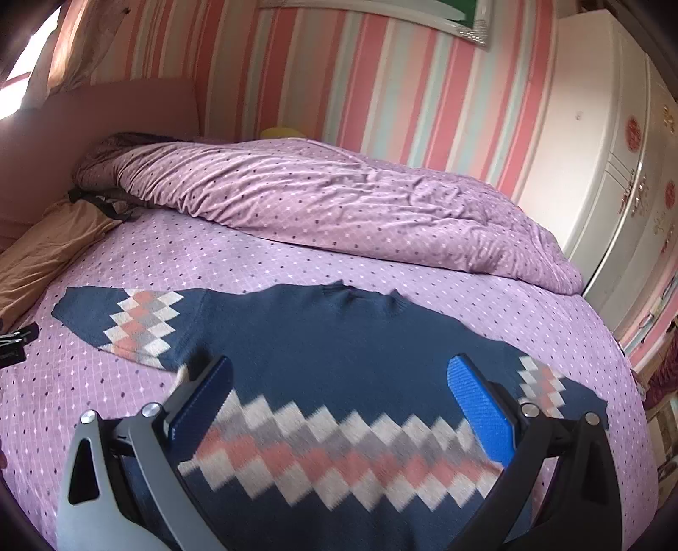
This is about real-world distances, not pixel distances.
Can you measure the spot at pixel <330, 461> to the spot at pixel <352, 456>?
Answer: 2.9 cm
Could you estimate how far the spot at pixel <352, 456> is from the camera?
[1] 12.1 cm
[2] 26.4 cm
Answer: 2
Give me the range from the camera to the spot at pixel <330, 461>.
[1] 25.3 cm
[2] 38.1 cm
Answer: 1
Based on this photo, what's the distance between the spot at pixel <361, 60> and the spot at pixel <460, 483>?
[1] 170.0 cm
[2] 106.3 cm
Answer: 1
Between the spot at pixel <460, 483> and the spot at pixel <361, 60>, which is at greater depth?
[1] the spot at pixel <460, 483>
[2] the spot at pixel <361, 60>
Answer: 2
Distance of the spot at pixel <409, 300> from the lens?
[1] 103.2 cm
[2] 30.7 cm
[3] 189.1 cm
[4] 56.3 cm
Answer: 4
